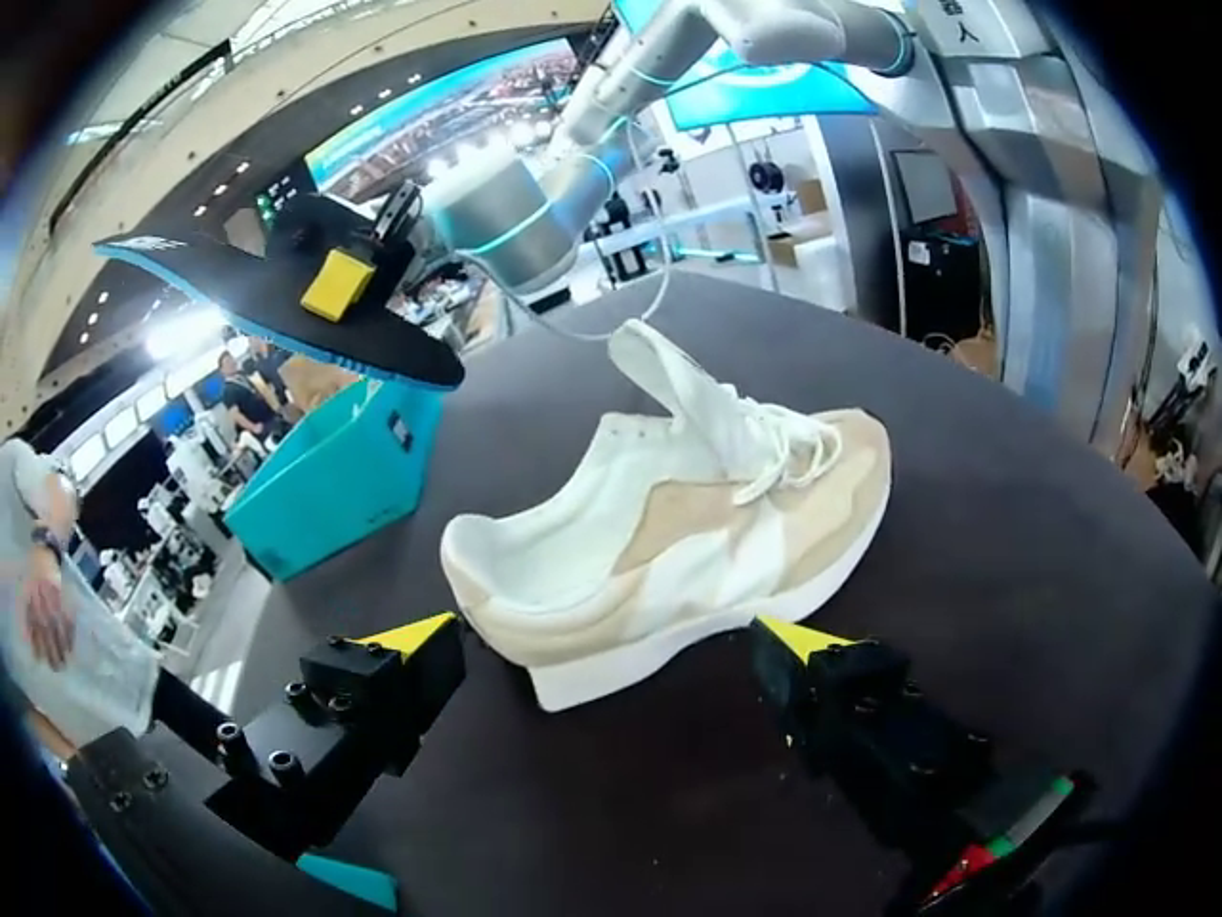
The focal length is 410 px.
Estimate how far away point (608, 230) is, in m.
2.83
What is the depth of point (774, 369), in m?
0.43
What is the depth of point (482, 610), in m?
0.17
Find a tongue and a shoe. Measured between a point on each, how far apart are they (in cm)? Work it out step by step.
Tongue: at (707, 409), depth ≈ 15.4 cm
Shoe: at (728, 511), depth ≈ 17.5 cm
Offset in the image plane ≈ 4.5 cm
Depth offset = 17.5 - 15.4 = 2.1 cm
Straight-line distance = √(offset in the image plane² + depth offset²) = √(4.5² + 2.1²) = 5.0 cm
